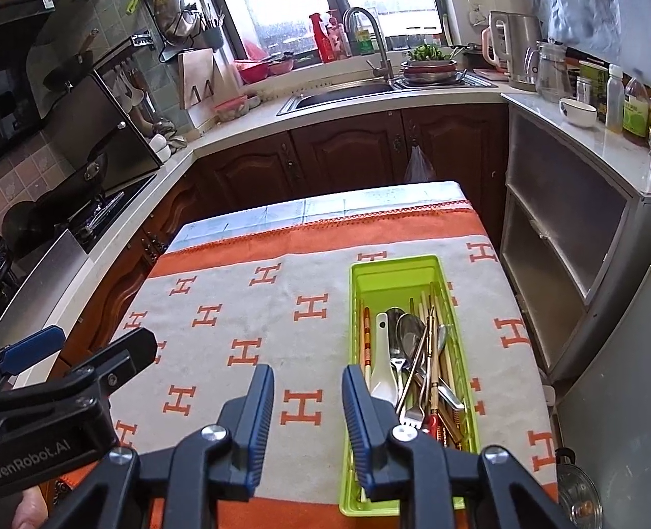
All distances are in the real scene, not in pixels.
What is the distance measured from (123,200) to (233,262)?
0.552 meters

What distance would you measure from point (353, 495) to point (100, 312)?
62.4cm

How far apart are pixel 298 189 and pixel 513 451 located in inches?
40.04

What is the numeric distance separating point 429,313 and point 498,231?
97.8 cm

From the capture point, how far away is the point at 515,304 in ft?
1.160

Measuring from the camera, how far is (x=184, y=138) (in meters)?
1.110

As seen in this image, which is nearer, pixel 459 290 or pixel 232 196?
pixel 459 290

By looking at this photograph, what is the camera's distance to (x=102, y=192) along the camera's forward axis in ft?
2.772

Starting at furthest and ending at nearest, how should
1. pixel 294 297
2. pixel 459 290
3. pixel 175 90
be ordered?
1. pixel 175 90
2. pixel 294 297
3. pixel 459 290

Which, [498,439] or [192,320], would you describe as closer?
[498,439]

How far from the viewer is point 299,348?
1.257 feet

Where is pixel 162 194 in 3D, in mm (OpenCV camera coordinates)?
(-465, -211, 795)

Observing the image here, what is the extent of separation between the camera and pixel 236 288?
502 mm

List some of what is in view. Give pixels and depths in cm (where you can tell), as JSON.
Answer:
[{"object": "white spoon", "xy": [381, 349], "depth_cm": 32.8}, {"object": "lime green utensil tray", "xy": [394, 268], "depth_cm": 40.5}, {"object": "pot lid", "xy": [579, 497]}, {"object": "fork", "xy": [412, 415], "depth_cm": 26.6}]

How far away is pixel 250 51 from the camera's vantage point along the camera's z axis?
4.320 ft

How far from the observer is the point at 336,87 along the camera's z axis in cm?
126.9

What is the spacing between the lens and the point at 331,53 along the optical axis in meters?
1.233

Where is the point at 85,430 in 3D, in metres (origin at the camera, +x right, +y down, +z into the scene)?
(-0.078, 0.052, 0.068)
